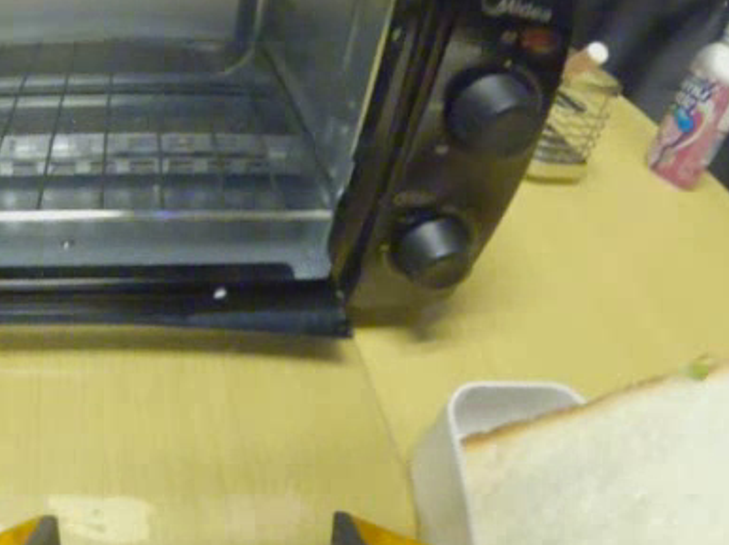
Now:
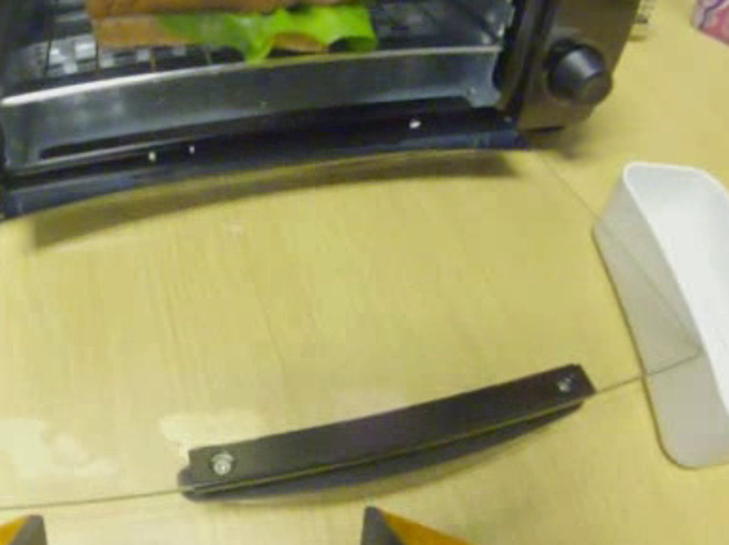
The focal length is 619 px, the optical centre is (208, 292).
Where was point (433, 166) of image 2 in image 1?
[237, 343]
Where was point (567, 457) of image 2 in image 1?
out of view
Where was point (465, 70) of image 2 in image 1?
[293, 234]
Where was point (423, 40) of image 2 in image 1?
[274, 185]
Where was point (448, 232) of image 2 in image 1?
[224, 423]
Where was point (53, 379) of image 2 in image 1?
out of view
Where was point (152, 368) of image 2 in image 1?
out of view
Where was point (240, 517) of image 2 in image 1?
out of view
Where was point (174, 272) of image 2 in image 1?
out of view
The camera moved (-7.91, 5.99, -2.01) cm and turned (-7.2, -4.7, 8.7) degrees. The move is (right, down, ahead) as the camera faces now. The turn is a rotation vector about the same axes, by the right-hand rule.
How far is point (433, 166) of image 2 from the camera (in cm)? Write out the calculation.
Match in image 1: (237, 343)
Lens distortion: too large to triangulate
Depth by eye ≈ 31.0 cm
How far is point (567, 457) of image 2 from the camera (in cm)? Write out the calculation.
Match in image 1: out of view, so can't triangulate
Depth by eye ≈ 19.4 cm
